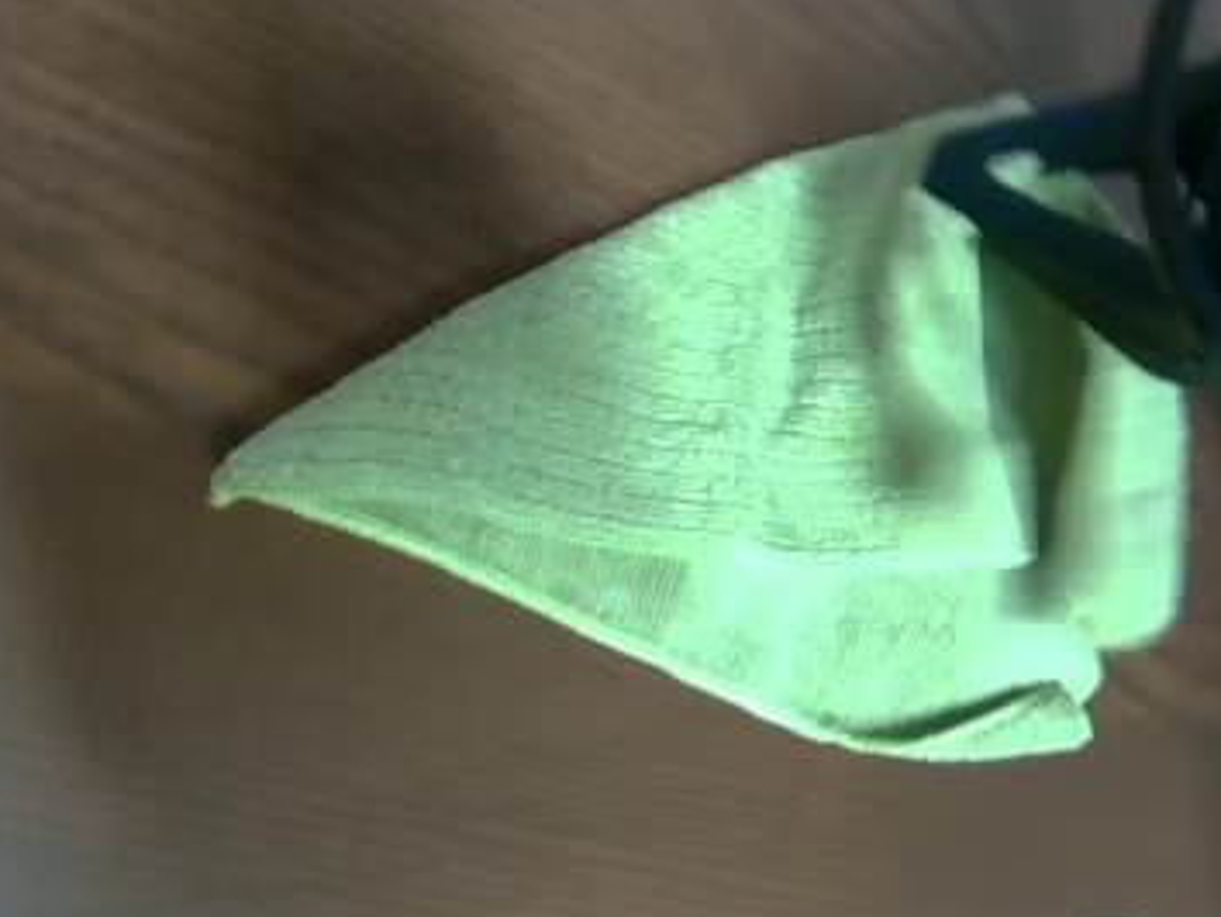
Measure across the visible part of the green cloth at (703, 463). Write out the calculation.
Real size ≈ 16.6 cm
Opposite edges: (593, 242), (846, 747)
Size in the image = √((846 - 593)² + (747 - 242)²) = 565 px
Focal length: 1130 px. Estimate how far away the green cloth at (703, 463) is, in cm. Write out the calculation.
Distance from the camera = focal length × real size / size in the image = 1130 × 16.6 / 565 = 33.2 cm
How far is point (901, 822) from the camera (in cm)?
35.5
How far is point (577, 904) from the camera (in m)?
0.297
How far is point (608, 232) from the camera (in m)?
0.317
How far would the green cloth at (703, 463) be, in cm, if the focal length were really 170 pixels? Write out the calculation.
Distance from the camera = focal length × real size / size in the image = 170 × 16.6 / 565 = 5.0 cm
